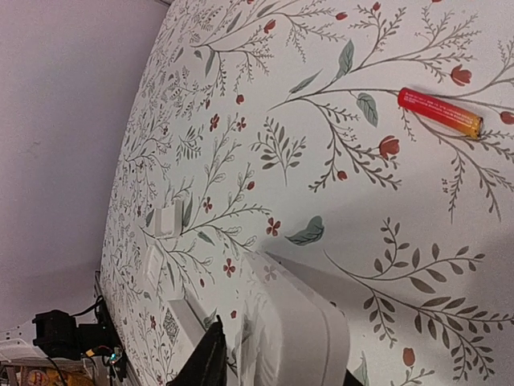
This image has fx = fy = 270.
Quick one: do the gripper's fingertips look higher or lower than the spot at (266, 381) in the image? In the image, the gripper's fingertips appear higher than the spot at (266, 381).
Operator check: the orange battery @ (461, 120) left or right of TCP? That's right.
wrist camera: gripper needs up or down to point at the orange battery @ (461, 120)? Shift up, then it points at the orange battery @ (461, 120).
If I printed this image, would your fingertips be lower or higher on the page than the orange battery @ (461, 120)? The fingertips are lower in the image.
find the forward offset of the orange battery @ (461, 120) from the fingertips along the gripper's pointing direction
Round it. About 3 centimeters, forward only.
